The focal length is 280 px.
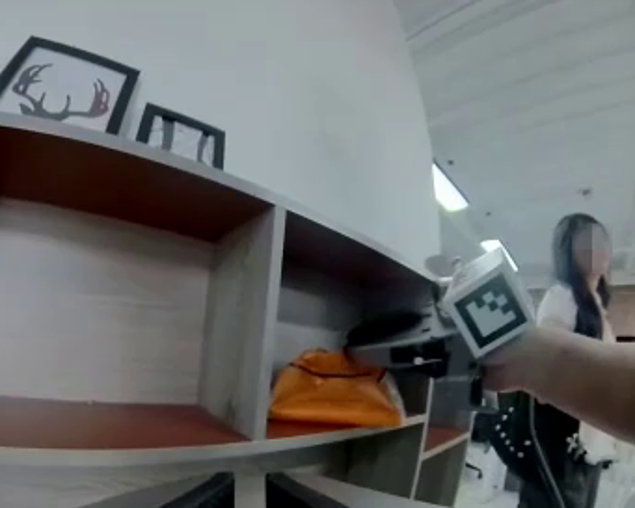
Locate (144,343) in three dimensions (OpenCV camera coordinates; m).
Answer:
(-0.184, 0.089, 0.253)

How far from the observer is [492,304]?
0.780 feet

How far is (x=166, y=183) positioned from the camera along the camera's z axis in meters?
0.212

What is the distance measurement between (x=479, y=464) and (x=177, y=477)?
3.625 metres

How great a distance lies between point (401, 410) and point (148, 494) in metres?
0.307

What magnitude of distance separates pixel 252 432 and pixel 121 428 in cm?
10.8

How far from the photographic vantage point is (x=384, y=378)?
0.330 metres

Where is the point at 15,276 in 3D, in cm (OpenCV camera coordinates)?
(-28.5, 0.0, 17.8)

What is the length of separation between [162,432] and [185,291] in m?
0.173

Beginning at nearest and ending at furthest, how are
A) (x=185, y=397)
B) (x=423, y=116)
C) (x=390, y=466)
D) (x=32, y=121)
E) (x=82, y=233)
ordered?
(x=32, y=121) < (x=82, y=233) < (x=185, y=397) < (x=390, y=466) < (x=423, y=116)

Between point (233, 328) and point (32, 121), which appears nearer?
point (32, 121)

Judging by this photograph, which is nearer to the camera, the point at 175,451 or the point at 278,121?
the point at 175,451

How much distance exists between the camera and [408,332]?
0.304 meters

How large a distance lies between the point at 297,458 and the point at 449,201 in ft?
7.876

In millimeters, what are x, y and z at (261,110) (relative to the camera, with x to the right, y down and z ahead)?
(-80, -235, 453)

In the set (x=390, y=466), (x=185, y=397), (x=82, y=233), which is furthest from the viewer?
(x=390, y=466)

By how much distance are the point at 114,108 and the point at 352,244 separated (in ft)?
1.044

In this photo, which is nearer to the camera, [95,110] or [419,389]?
[95,110]

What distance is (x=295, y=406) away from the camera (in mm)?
267

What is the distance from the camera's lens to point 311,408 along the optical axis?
27.1cm

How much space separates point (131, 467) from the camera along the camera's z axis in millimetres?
198

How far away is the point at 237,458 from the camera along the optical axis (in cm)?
28.9

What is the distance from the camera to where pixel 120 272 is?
0.255 meters
